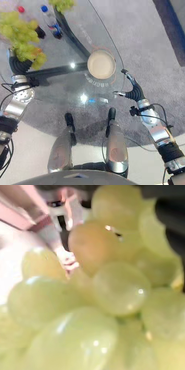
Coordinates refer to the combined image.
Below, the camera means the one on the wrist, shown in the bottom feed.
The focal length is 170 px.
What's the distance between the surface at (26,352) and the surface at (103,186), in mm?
approximately 74 mm

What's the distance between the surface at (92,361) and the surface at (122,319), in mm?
approximately 22 mm

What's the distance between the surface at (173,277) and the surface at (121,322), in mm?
approximately 30 mm

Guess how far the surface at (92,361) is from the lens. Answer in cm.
approximately 6.0 cm

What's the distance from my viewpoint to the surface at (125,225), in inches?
approximately 3.0 in

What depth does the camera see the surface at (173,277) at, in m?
approximately 0.073 m

